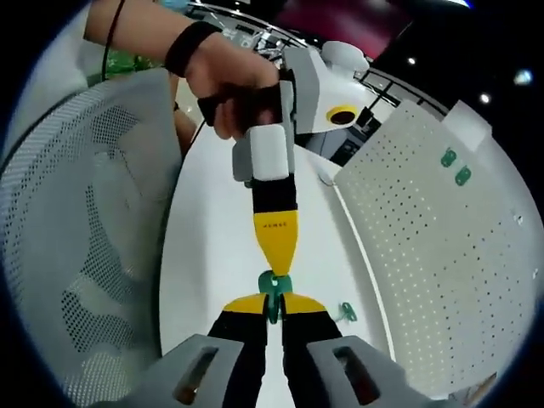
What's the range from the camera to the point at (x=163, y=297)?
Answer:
approximately 160 mm
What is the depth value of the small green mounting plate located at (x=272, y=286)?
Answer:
approximately 122 mm
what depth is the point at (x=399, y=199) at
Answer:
approximately 344 mm
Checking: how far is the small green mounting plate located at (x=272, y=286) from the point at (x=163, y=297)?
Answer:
approximately 138 mm
